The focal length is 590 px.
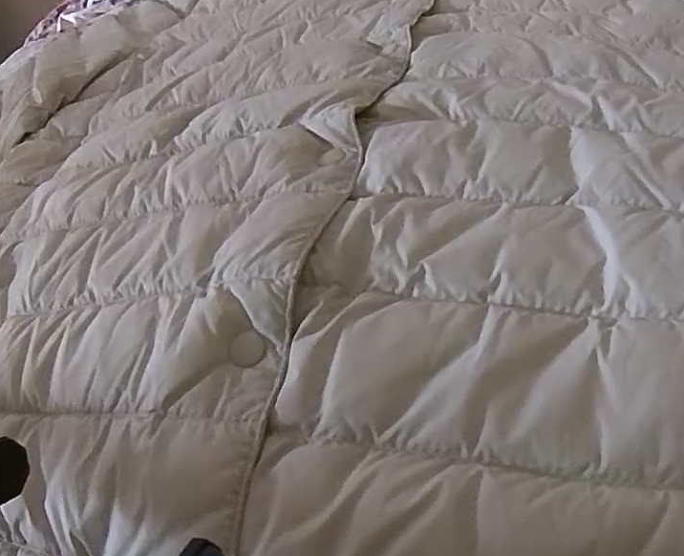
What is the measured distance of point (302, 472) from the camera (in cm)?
14.3

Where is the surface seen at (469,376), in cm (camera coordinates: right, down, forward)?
(3.3, 2.5, 14.8)

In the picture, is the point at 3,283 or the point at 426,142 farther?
the point at 3,283

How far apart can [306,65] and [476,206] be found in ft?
0.487

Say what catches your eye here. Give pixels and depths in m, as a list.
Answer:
- snap button (243, 352): 0.170 m

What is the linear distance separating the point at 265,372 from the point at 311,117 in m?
0.128

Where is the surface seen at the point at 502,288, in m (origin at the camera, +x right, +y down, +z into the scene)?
(0.046, 0.003, 0.164)

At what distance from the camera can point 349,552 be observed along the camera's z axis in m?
0.128

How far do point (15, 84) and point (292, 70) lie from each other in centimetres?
29.4

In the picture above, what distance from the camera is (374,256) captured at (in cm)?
18.3

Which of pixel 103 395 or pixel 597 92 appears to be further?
pixel 597 92

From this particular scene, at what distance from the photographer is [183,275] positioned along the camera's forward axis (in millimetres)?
199

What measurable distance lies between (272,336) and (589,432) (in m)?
0.093

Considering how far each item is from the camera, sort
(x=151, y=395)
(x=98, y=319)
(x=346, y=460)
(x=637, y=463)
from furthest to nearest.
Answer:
(x=98, y=319)
(x=151, y=395)
(x=346, y=460)
(x=637, y=463)

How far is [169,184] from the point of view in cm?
24.7

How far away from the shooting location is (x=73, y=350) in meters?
0.198

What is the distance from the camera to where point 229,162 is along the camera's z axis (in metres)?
0.242

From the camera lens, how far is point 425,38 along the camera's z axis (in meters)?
0.286
